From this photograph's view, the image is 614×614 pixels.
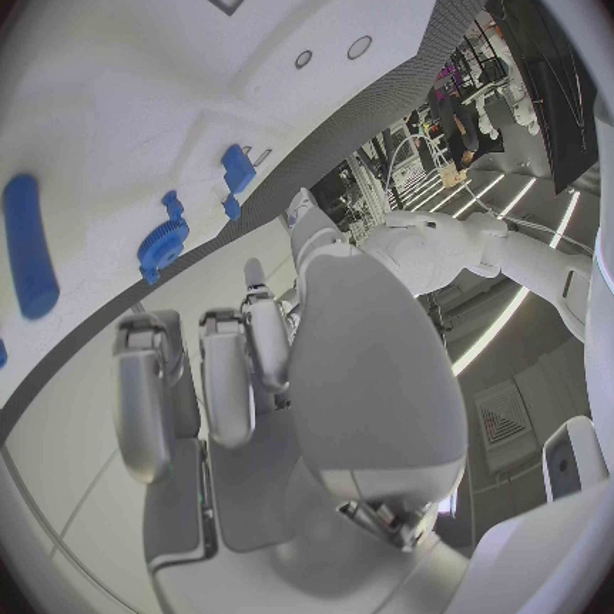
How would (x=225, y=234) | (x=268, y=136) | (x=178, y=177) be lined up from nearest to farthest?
1. (x=178, y=177)
2. (x=268, y=136)
3. (x=225, y=234)

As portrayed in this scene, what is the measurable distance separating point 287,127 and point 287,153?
7.4cm

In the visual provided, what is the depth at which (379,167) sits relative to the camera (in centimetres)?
62.0

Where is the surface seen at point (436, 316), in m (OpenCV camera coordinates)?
(0.491, 0.036, 0.631)

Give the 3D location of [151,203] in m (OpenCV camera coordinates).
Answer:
(-0.124, -0.065, 0.113)

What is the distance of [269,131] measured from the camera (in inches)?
5.62

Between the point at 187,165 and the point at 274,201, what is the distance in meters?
0.364

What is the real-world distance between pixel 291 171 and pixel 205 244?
0.671ft

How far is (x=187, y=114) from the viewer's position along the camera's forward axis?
0.238 ft

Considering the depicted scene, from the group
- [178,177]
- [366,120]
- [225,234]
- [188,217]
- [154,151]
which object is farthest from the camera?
[225,234]

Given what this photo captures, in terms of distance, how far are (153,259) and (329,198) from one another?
1.713 meters

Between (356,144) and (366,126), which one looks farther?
(356,144)

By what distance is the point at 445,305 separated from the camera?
125.89 inches

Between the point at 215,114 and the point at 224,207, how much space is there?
0.153m

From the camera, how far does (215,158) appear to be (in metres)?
0.125

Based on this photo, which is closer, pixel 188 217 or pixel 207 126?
pixel 207 126

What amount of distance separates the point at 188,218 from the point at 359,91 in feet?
0.780

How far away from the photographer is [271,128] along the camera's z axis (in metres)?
0.139

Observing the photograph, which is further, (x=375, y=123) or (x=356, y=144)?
(x=356, y=144)

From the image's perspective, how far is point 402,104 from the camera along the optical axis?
29.8cm

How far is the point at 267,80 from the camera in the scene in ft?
0.277

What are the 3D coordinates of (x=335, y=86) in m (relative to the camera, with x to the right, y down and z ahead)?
(0.027, -0.164, 0.130)

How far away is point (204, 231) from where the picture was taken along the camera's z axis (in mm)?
273
